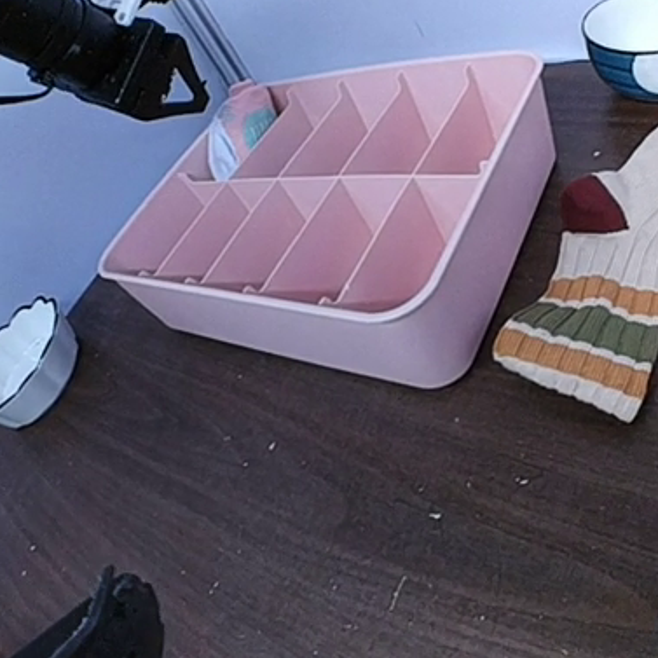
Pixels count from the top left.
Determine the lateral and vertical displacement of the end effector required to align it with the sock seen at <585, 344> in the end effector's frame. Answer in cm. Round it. You'd move 9cm to the right and 5cm down.
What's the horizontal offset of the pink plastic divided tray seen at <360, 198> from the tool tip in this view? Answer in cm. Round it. Looks like 3cm to the left.
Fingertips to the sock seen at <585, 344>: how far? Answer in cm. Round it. The gap is 22cm.
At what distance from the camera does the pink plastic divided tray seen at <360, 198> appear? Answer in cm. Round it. I'd say 39cm.
